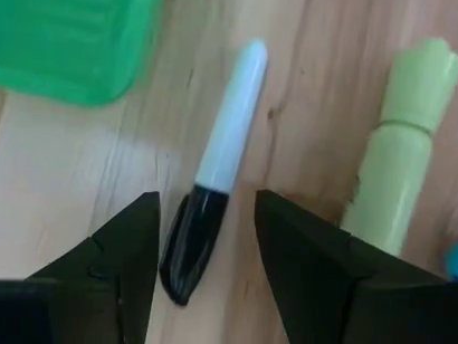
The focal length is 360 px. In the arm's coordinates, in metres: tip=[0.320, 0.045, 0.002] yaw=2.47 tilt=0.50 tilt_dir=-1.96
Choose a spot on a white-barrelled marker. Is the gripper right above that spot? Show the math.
White-barrelled marker: at (228, 132)
Going straight down, the gripper lands at: (212, 208)
Offset right in the image ≈ 0.006 m
Offset up in the image ≈ 0.025 m
Image right, in the arm's axes = (cos(yaw), sin(yaw)) = (cos(2.47), sin(2.47)) = (-0.783, 0.622)
Image up, in the arm's axes = (-sin(yaw), cos(yaw)) = (-0.622, -0.783)
Move = offset right × image right + offset up × image up = 0.006 × (-0.783, 0.622) + 0.025 × (-0.622, -0.783) = (-0.020, -0.016) m
Goal = tip + move = (0.320, 0.045) + (-0.020, -0.016) = (0.300, 0.029) m
Distance to move = √((-0.020)² + (-0.016)²) = 0.026 m
Lined up (within 0.02 m)? 0.026 ≥ 0.02, so no
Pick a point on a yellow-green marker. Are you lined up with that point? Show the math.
Yellow-green marker: at (399, 143)
Going straight down, the gripper lands at: (212, 208)
Offset right in the image ≈ 0.054 m
Offset up in the image ≈ 0.019 m
Image right, in the arm's axes = (cos(yaw), sin(yaw)) = (cos(2.47), sin(2.47)) = (-0.783, 0.622)
Image up, in the arm's axes = (-sin(yaw), cos(yaw)) = (-0.622, -0.783)
Move = offset right × image right + offset up × image up = 0.054 × (-0.783, 0.622) + 0.019 × (-0.622, -0.783) = (-0.054, 0.019) m
Goal = tip + move = (0.320, 0.045) + (-0.054, 0.019) = (0.266, 0.064) m
Distance to move = √((-0.054)² + 0.019²) = 0.057 m
Lined up (within 0.02 m)? 0.057 ≥ 0.02, so no
